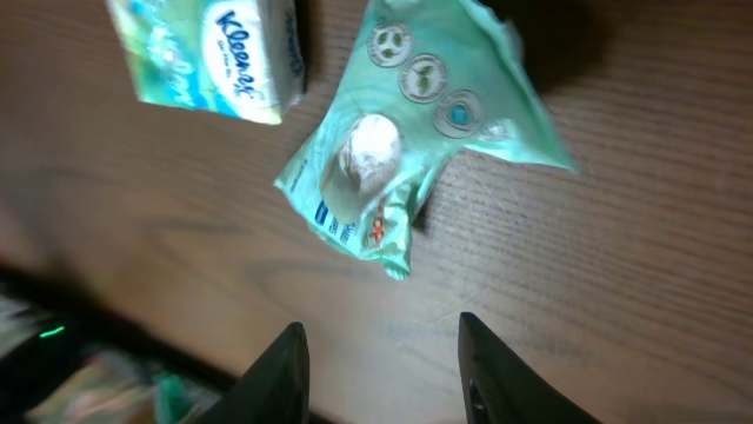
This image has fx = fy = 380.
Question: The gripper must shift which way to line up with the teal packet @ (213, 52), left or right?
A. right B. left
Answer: B

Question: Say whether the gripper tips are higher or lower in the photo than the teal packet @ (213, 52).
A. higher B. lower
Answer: B

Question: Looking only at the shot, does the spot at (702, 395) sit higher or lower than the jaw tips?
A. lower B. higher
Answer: A

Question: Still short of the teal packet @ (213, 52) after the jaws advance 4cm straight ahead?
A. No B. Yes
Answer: B

